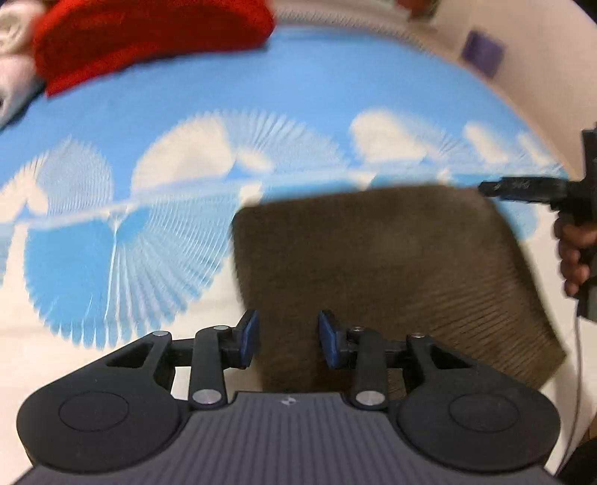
- the spot at (61, 303) range from camera: 18.7 centimetres.
- the spot at (256, 48) range from camera: 52.6 centimetres.
- the spot at (325, 283) range from camera: 17.4 centimetres.
- the spot at (127, 180) range from camera: 27.1 centimetres.
- the spot at (391, 352) range from camera: 9.3 centimetres.
- the spot at (120, 214) range from camera: 24.7 centimetres.
- camera range to the spot at (315, 353): 15.0 centimetres.
